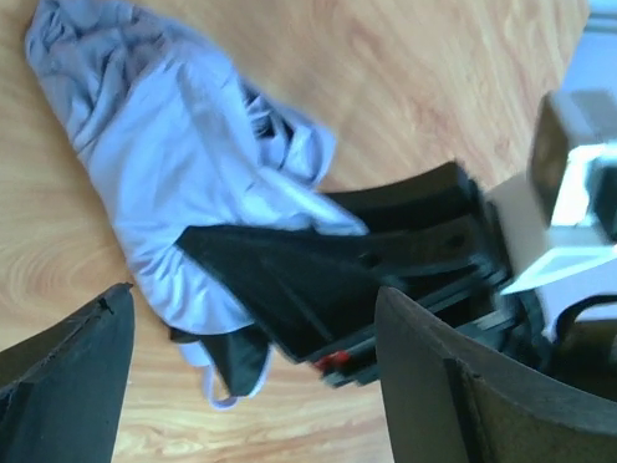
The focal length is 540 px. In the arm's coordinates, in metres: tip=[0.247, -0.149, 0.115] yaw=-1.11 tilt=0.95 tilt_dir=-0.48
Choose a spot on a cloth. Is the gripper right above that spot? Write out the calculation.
Cloth: at (199, 153)
Going straight down, the gripper lands at: (48, 200)
Offset right in the image ≈ 0.033 m
Offset up in the image ≈ 0.023 m
Image right, in the arm's axes = (cos(yaw), sin(yaw)) = (cos(-1.11), sin(-1.11)) = (0.445, -0.896)
Image up, in the arm's axes = (-sin(yaw), cos(yaw)) = (0.896, 0.445)
Move = offset right × image right + offset up × image up = 0.033 × (0.445, -0.896) + 0.023 × (0.896, 0.445) = (0.035, -0.019) m
New position = tip + move = (0.247, -0.149) + (0.035, -0.019) = (0.282, -0.168) m
Distance to move = √(0.035² + (-0.019)²) = 0.040 m
Lined up (within 0.02 m)? 0.040 ≥ 0.02, so no
